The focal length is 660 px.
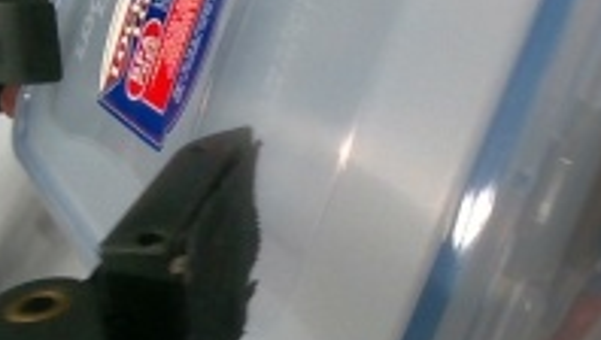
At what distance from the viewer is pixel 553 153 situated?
7.5 cm

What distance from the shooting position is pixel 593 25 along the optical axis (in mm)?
74

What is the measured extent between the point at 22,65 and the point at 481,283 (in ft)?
0.52

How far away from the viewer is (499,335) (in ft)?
0.29

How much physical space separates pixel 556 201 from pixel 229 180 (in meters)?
0.04

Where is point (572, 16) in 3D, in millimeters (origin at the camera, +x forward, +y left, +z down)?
(76, -33, -19)

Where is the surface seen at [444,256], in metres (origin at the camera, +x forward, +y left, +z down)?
(0.095, -0.021, 0.013)

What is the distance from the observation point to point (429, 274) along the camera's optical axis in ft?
0.32

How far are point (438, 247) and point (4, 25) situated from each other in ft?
0.50

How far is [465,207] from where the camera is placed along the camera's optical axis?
93mm

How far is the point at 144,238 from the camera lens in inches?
2.87

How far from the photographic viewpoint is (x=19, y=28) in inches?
7.67

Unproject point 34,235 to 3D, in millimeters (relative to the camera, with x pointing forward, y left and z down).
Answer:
(351, 133, 33)

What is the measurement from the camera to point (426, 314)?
3.82 inches

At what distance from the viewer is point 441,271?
0.315 ft
